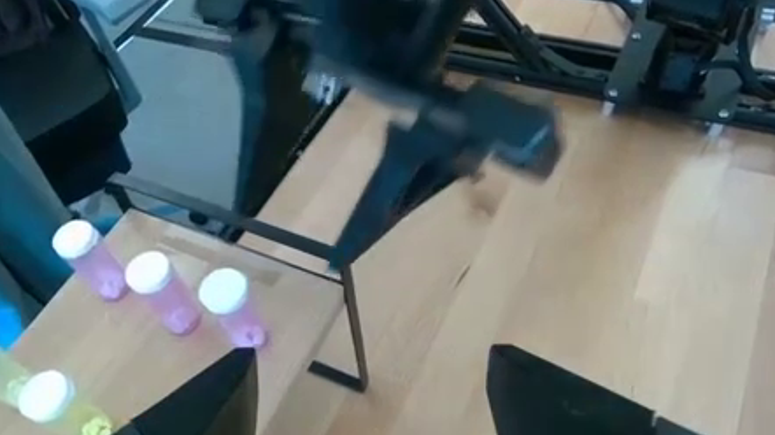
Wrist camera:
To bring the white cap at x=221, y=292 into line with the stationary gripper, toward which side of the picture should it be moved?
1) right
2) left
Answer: 1)
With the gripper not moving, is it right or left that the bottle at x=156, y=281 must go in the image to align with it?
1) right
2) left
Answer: 1)
